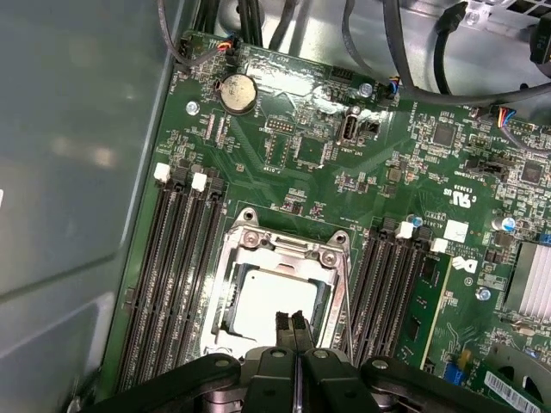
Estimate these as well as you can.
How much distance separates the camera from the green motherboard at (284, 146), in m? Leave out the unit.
0.201
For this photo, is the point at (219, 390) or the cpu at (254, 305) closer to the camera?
point at (219, 390)
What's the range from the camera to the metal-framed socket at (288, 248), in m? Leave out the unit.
0.198
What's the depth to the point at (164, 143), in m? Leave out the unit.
0.200
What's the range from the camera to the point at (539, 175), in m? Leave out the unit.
0.204
